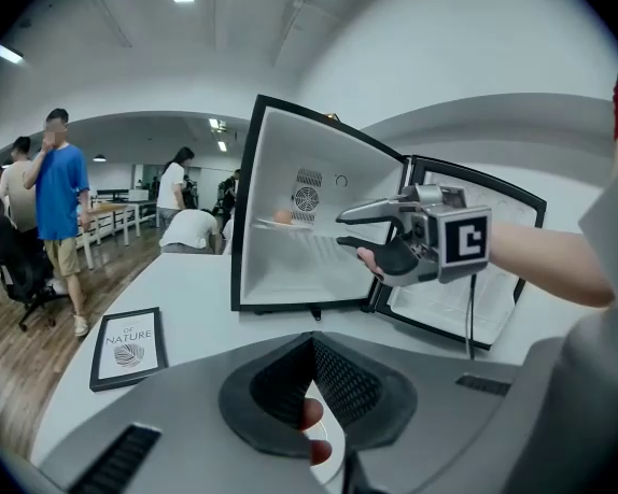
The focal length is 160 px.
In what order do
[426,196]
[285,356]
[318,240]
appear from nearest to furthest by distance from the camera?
[285,356]
[426,196]
[318,240]

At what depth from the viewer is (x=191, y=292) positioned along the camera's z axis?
415mm

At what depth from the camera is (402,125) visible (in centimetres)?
54.4

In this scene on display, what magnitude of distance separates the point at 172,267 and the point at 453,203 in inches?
32.24

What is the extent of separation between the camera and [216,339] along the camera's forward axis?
11.32 inches

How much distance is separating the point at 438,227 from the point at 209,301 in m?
0.51

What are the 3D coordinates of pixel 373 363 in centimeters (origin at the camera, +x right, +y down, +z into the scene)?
(3.0, 5.5, 6.3)

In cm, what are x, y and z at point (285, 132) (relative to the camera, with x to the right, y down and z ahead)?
(-5.4, -26.9, 33.8)

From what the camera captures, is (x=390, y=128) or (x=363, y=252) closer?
(x=363, y=252)

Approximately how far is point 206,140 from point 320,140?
4.86 m

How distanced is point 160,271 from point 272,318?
0.46 metres

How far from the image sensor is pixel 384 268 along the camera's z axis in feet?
0.56

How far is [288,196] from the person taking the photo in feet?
1.69

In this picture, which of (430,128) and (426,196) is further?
(430,128)

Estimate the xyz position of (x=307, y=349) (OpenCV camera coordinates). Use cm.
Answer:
(-0.1, 6.6, 9.3)

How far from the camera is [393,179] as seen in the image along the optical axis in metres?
0.42

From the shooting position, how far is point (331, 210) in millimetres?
582

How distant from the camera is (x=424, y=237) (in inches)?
5.88

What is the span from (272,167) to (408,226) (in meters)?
0.43

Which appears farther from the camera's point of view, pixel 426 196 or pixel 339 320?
pixel 339 320

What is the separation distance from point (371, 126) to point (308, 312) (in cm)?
83.1

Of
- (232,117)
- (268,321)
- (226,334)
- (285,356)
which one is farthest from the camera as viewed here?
(232,117)

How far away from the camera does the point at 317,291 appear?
455 mm
